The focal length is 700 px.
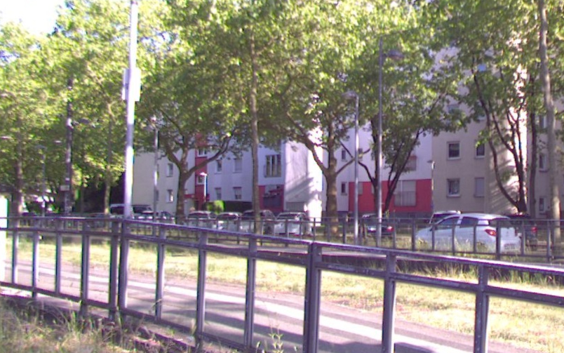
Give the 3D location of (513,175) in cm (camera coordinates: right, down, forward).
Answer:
(1250, -5, 3633)

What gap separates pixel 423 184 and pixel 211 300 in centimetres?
4650

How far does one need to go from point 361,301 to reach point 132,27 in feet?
18.6

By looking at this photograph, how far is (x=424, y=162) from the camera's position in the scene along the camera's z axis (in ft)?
175

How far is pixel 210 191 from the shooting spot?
72945 mm

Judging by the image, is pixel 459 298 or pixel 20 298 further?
pixel 459 298

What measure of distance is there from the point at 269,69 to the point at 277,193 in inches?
1225

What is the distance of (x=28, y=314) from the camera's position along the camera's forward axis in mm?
8179

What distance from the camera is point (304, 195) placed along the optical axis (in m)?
57.0

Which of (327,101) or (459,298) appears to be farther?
(327,101)

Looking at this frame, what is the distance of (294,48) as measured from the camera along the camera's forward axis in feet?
102

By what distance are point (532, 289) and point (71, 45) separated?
31317 mm

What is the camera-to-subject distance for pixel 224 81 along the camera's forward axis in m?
30.5

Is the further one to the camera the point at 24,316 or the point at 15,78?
the point at 15,78

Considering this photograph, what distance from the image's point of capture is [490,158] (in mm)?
44324

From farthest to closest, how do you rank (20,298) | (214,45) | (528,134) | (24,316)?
(528,134)
(214,45)
(20,298)
(24,316)

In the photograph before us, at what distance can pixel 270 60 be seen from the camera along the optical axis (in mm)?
31779

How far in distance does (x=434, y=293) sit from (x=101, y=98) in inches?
1387

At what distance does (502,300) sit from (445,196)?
42494mm

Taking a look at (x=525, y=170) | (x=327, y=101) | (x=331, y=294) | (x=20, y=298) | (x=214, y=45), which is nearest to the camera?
(x=20, y=298)

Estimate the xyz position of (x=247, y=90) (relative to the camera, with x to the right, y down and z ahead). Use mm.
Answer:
(-1377, -3630, 31560)

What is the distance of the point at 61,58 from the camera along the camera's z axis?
3439 cm

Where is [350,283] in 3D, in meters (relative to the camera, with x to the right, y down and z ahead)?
(1.27, 1.89, 12.72)
